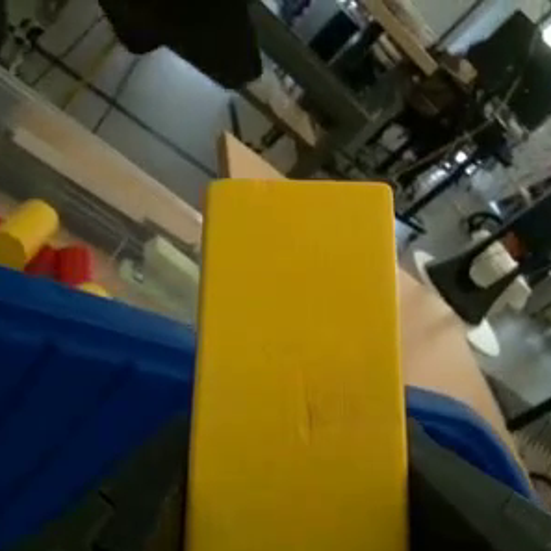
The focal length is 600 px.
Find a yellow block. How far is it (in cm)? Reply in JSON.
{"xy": [295, 379], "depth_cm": 8.4}
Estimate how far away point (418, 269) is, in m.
1.710
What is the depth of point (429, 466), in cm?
8.1
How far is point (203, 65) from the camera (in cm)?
17.1
